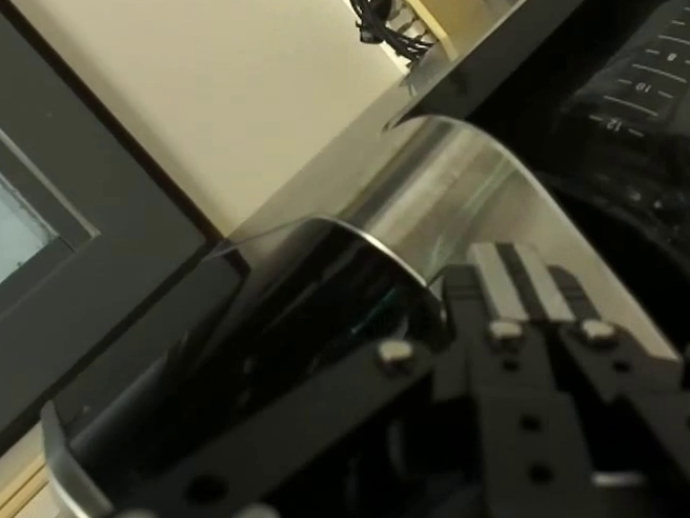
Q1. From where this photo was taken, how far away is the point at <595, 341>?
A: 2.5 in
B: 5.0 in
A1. B

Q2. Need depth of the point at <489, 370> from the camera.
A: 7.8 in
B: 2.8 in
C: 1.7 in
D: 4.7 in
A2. D

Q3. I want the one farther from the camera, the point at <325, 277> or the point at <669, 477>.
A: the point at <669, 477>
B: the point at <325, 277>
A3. B

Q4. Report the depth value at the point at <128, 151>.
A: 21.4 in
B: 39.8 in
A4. A

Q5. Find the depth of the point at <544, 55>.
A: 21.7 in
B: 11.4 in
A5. B

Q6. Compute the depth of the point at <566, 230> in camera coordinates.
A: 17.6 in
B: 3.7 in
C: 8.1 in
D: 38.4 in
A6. C

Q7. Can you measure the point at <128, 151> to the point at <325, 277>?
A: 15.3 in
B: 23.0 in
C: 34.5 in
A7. A

